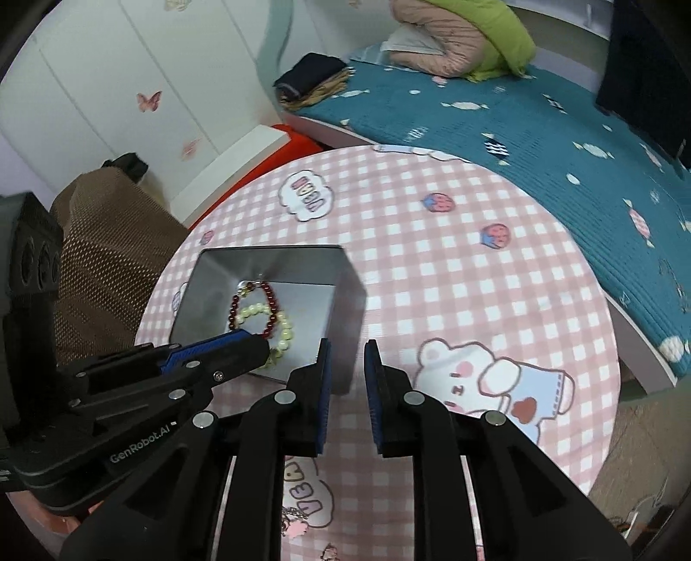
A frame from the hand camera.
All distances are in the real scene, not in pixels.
- point <435, 298> ↔ point <234, 341> distance: 153 mm
- point <266, 73> ↔ point <428, 177> distance: 1245 mm
- point <521, 329> ↔ point <234, 274> distance: 269 mm
- point <236, 120> camera depth: 1077 mm
- point <234, 341> distance from viewpoint: 130 mm
